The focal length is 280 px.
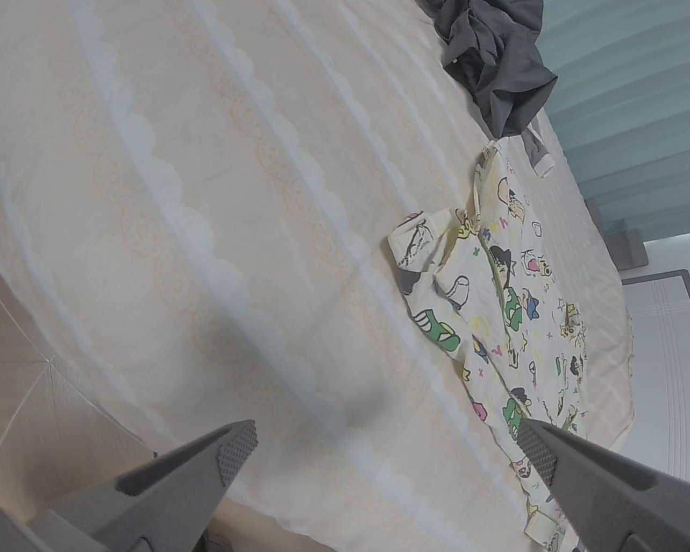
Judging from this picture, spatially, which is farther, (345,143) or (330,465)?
(345,143)

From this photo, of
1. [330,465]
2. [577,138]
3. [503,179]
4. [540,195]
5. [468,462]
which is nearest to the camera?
[330,465]

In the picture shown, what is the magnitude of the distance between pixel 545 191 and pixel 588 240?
0.499m

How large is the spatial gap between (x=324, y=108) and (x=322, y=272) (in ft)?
0.390

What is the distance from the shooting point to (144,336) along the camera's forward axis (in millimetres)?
110

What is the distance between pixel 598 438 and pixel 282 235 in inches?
29.51

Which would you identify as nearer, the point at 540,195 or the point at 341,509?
the point at 341,509

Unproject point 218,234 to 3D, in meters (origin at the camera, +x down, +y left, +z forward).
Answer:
(-0.020, 0.061, 0.130)

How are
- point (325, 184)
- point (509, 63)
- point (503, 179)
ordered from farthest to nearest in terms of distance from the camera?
point (509, 63)
point (503, 179)
point (325, 184)

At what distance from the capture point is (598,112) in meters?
0.895

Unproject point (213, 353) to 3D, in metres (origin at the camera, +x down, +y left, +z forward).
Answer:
(0.035, 0.061, 0.122)

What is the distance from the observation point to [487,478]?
21.1 cm

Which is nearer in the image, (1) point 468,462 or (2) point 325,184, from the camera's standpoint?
(2) point 325,184

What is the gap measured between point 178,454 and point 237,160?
0.134 metres

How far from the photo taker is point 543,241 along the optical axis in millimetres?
426

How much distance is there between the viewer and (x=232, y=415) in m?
0.123

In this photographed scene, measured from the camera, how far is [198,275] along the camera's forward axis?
0.403 feet

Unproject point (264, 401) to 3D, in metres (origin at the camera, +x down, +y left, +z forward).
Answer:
(0.061, 0.041, 0.130)

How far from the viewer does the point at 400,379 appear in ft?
0.574

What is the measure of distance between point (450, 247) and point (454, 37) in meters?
0.346

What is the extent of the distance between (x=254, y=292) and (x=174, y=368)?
52 mm

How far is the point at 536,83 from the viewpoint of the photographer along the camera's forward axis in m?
0.259

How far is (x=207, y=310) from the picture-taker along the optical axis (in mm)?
123
